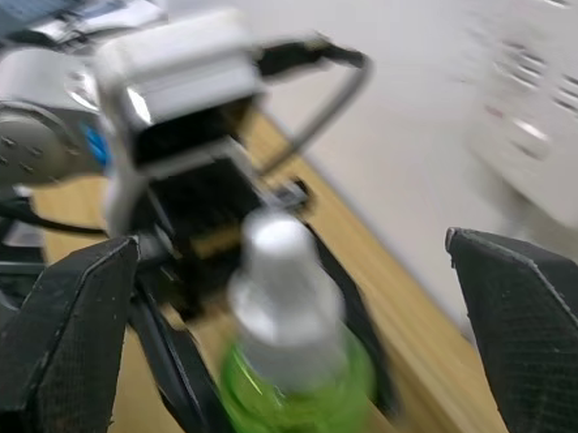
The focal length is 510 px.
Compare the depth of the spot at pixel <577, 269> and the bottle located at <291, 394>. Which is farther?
the bottle located at <291, 394>

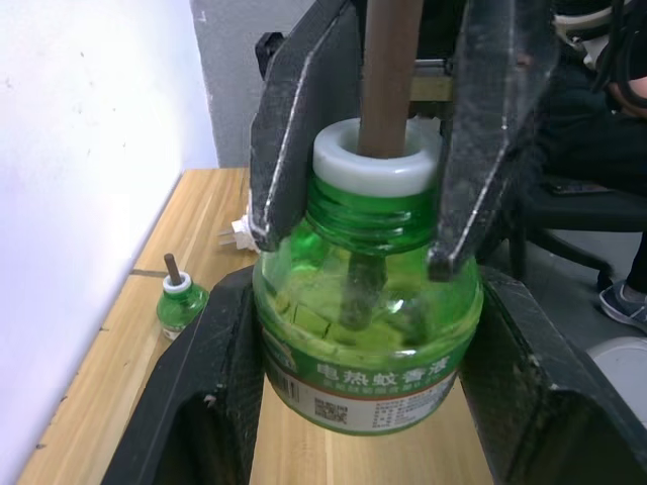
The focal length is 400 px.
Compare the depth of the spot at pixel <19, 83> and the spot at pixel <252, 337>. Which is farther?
the spot at pixel <19, 83>

